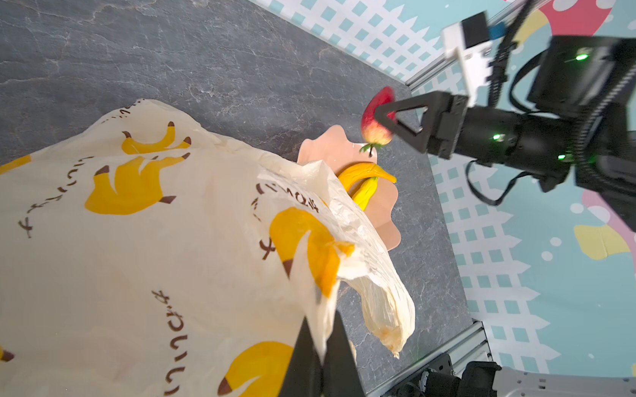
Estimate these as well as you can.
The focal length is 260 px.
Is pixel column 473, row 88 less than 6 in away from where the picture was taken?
Nope
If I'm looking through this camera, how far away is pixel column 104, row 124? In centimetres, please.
I'd say 24.3 cm.
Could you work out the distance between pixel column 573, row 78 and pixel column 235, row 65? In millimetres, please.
Approximately 450 mm.
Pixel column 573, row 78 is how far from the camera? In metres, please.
The camera is 0.208 m from pixel column 573, row 78.
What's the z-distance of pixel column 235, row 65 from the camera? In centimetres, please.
That's 44.2 cm.
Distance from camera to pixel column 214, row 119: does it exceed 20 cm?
Yep
